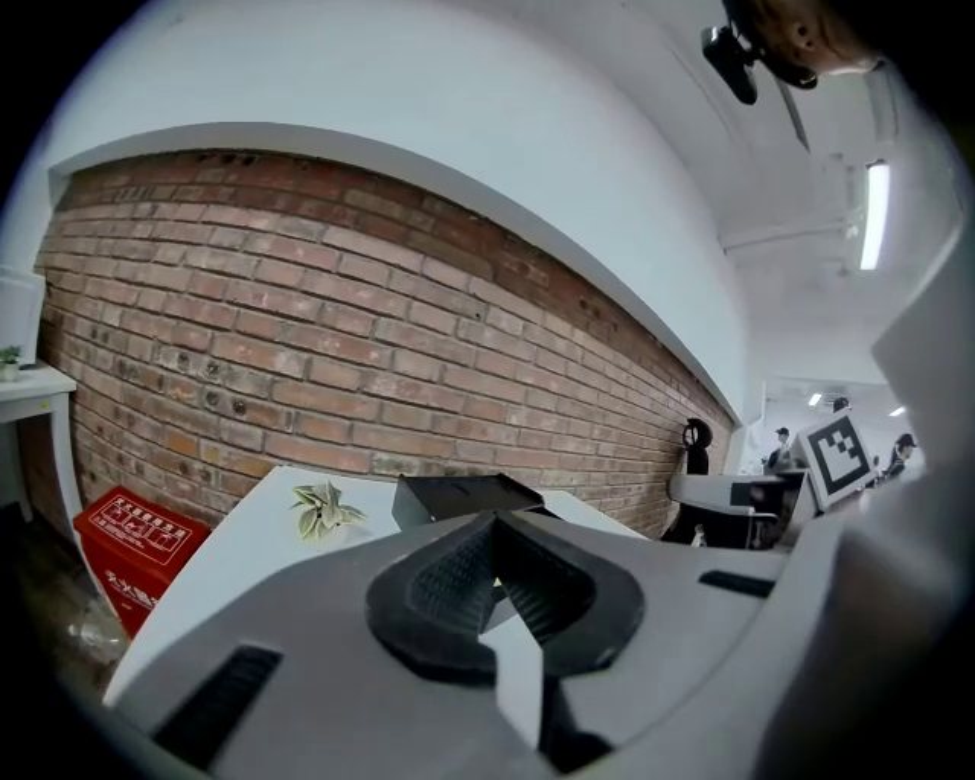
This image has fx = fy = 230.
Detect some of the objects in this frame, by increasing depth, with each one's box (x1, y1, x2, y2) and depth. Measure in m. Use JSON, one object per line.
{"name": "green leafy plant", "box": [291, 483, 366, 539], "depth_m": 0.219}
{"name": "black box", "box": [392, 474, 556, 530], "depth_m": 0.301}

